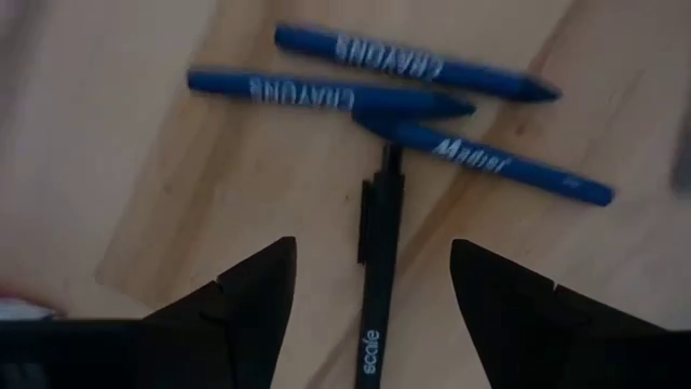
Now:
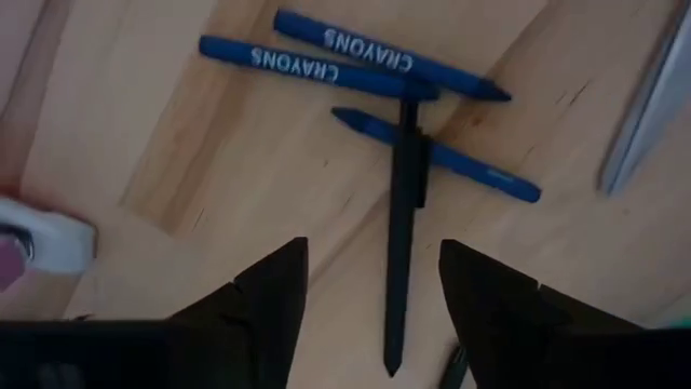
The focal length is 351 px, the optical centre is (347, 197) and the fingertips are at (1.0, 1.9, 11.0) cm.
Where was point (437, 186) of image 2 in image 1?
[491, 204]
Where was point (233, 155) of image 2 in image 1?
[234, 203]
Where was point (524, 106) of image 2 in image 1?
[573, 104]
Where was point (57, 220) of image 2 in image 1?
[11, 306]
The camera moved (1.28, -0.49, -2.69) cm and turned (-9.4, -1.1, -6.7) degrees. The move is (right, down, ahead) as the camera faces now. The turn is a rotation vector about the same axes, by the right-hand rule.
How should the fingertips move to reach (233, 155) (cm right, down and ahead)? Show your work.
Match in image 1: (234, 203)
Lens distortion: small
With the camera's turn undone = (234, 203) rotated by (9.4, 1.1, 6.7) degrees = (243, 132)
Shift in y = 132 - 155 = -23 px
Pixels from centre = 132 - 197 = -65 px
Depth = (focal length × move down - pixels from centre × move ahead) / shift = (351 × (-0.49) - (-65) × (-2.69)) / (-23) = (-171.99 - 174.85) / (-23) = -346.84 / (-23) = 15.1 cm
Right of the camera = (x - centre x) × depth / focal length = (233 - 347) × 15.1 / 351 = -4.9 cm
Down from the camera = (y - centre y) × depth / focal length = (155 - 197) × 15.1 / 351 = -1.8 cm
From the fingertips = (right, down, depth) - fingertips = (-4.9, -1.8, 15.1) - (1.0, 1.9, 11.0) = (-5.9, -3.7, 4.1) cm
Is that point where the fingertips would close? no
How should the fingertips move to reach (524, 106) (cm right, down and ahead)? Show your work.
Match in image 1: (573, 104)
Lens distortion: small
With the camera's turn undone = (573, 104) rotated by (9.4, 1.1, 6.7) degrees = (609, 68)
Shift in x = 609 - 524 = 85 px
Pixels from centre = 609 - 347 = 262 px
Depth = (focal length × move right - pixels from centre × move ahead) / shift = (351 × 1.28 - 262 × (-2.69)) / 85 = (449.28 - (-704.78)) / 85 = 1154.06 / 85 = 13.6 cm
Right of the camera = (x - centre x) × depth / focal length = (524 - 347) × 13.6 / 351 = 6.9 cm
Down from the camera = (y - centre y) × depth / focal length = (106 - 197) × 13.6 / 351 = -3.5 cm
From the fingertips = (right, down, depth) - fingertips = (6.9, -3.5, 13.6) - (1.0, 1.9, 11.0) = (5.9, -5.4, 2.6) cm
Is that point where the fingertips would close? no
